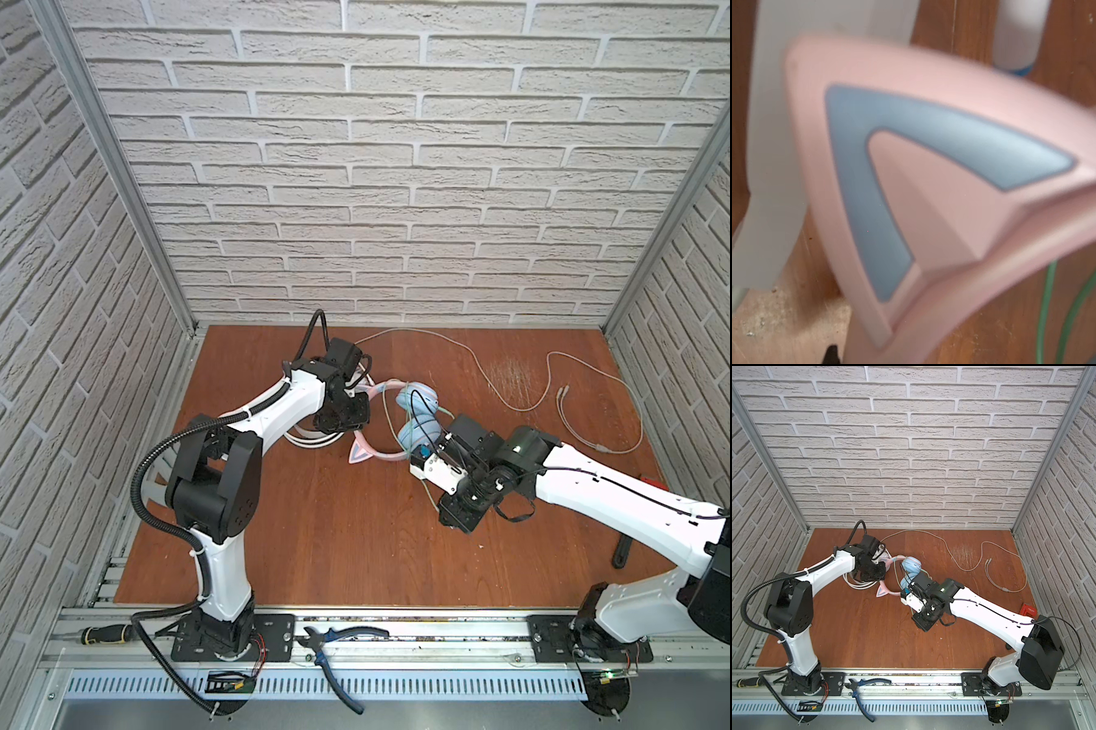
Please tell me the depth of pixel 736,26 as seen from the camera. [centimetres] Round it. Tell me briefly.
Estimated at 11 cm.
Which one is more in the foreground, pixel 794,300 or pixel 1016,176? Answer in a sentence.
It looks like pixel 1016,176 is nearer.
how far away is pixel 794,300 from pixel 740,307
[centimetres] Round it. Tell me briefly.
3 cm
